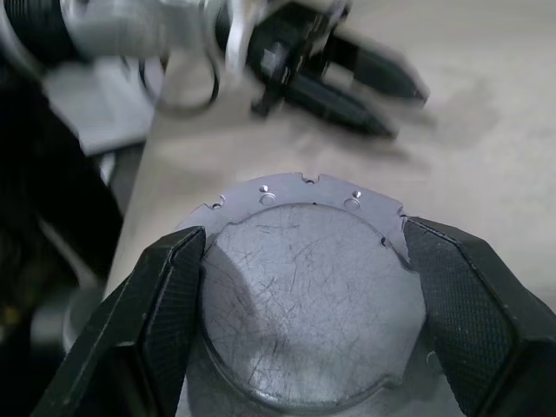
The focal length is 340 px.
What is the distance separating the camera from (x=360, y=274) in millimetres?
93

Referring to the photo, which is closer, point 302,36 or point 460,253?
point 460,253

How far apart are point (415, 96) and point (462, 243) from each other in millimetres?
163

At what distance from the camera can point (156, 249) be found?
0.269 feet

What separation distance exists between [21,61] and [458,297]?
1.015 feet

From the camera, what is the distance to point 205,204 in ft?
0.38

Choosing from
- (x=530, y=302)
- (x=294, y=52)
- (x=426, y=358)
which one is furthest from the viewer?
(x=294, y=52)

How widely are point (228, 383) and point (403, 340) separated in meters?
0.04

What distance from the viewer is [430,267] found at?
8.7cm

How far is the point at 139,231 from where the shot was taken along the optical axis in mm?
232

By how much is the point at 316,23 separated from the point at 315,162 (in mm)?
86

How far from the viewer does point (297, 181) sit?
118 mm

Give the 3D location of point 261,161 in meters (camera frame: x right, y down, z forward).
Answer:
(-0.009, -0.035, 0.253)

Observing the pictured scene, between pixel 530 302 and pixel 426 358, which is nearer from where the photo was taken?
pixel 530 302

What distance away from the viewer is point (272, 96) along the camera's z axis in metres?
0.20

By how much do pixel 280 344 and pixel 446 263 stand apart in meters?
0.04

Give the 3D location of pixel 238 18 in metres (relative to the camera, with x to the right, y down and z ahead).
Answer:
(-0.020, -0.108, 0.194)

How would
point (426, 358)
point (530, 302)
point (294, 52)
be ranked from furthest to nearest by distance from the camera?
point (294, 52)
point (426, 358)
point (530, 302)

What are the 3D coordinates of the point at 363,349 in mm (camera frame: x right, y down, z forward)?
(21, 34, 81)

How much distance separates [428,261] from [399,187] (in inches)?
5.00

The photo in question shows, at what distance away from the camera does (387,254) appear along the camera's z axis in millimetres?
97

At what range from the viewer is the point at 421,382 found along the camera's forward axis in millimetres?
79

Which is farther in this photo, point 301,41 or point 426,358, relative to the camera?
point 301,41
